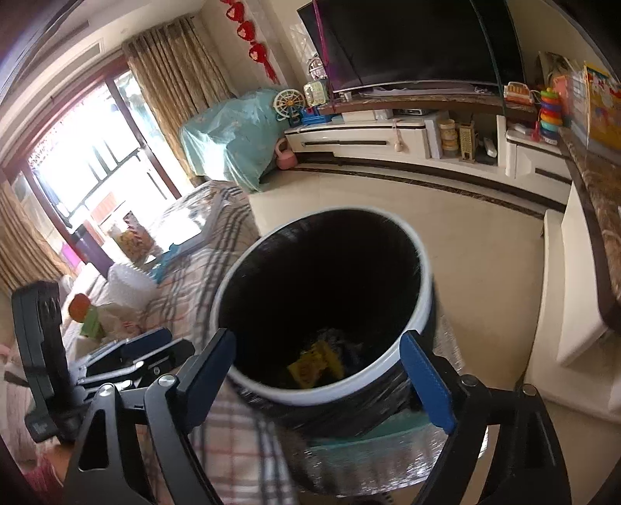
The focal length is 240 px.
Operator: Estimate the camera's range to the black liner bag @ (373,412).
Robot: about 0.129 meters
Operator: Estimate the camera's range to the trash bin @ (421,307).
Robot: about 0.144 meters
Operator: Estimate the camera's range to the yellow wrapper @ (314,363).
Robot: about 0.279 meters
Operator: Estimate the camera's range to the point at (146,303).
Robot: about 0.305 meters
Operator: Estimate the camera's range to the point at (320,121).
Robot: about 1.436 meters
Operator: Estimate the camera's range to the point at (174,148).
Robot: about 1.944 meters
